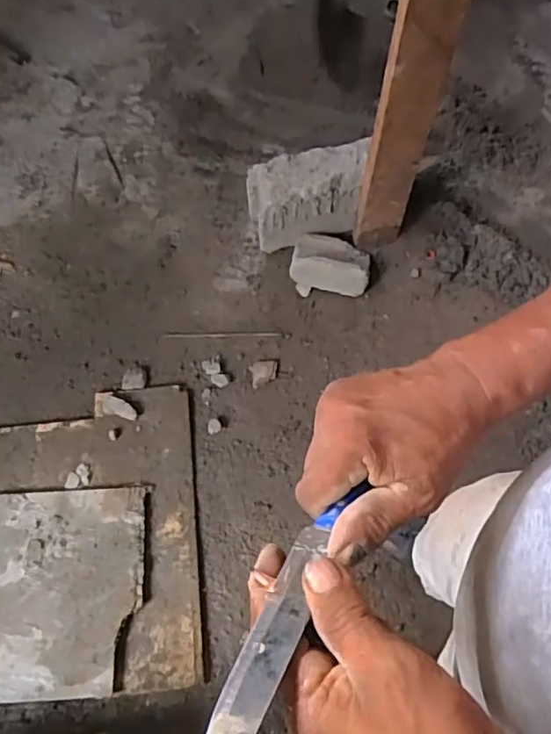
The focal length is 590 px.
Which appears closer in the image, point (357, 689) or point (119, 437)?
point (357, 689)

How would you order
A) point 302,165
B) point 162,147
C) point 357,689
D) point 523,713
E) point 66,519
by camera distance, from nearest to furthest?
point 357,689, point 523,713, point 66,519, point 302,165, point 162,147

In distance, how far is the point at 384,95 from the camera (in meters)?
1.130

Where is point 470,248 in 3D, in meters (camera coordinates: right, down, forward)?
(0.506, -0.308, 1.556)

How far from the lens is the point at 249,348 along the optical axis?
57.22 inches

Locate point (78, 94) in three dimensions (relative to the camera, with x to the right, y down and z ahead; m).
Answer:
(-0.581, -0.804, 1.784)

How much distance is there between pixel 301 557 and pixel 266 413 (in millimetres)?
1071

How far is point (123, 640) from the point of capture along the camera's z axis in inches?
45.25

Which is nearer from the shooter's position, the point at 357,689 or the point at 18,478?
the point at 357,689

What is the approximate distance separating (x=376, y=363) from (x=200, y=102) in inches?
38.78

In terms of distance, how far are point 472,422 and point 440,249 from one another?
1320mm

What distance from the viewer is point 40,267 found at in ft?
5.039

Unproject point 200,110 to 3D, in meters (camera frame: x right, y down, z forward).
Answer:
(-0.221, -0.759, 1.788)

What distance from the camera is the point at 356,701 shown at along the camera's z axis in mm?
244

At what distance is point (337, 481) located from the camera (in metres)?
0.311

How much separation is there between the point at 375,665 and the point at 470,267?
4.702ft

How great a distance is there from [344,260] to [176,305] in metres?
0.434

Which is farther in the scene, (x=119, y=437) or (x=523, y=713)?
(x=119, y=437)

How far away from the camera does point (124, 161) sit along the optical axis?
1.674 meters

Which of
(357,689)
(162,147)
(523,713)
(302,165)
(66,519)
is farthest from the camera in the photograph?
(162,147)

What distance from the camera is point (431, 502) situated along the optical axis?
30.8 cm

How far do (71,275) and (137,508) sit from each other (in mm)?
644

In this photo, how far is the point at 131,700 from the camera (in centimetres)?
110.4
